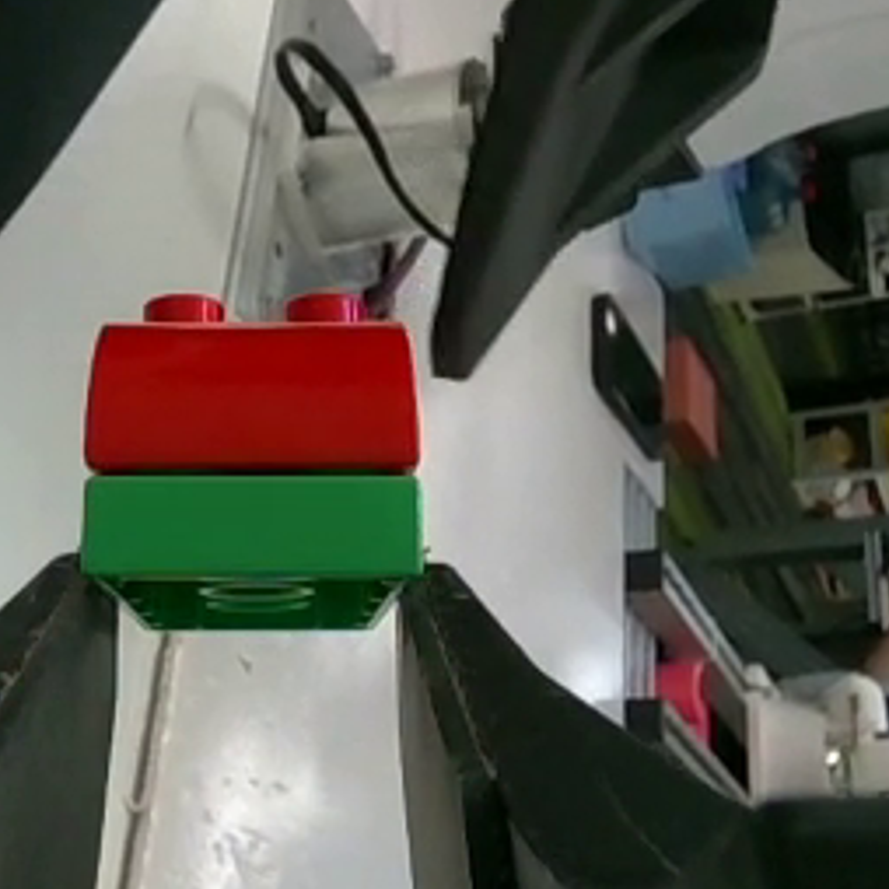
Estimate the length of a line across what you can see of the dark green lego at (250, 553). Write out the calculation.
Actual span ~ 3.2 cm
Edge pixels: (82, 553), (421, 553)
Span in pixels = 421 - 82 = 339 px
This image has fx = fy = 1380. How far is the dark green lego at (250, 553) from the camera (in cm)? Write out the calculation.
Distance = focal length * actual span / span in pixels = 1380 * 3.2 / 339 = 13.0 cm
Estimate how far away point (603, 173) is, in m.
0.198
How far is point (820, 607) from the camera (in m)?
3.473
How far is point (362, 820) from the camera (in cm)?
54.5
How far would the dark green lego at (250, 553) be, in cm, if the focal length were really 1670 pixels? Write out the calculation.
Distance = focal length * actual span / span in pixels = 1670 * 3.2 / 339 = 15.8 cm
